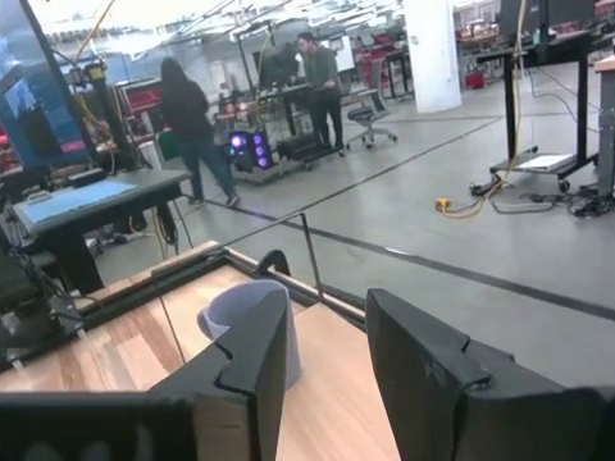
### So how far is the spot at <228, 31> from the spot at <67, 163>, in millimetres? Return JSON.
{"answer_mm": 4525}

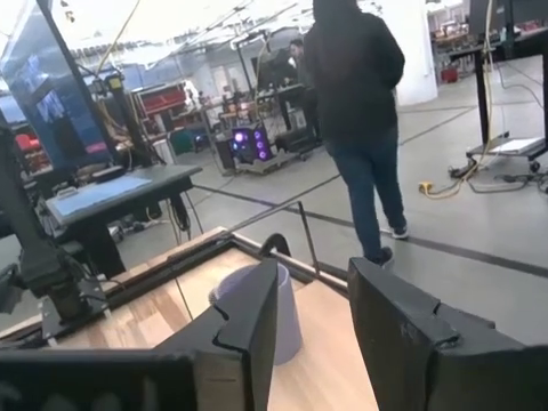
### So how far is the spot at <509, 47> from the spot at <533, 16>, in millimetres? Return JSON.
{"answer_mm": 209}

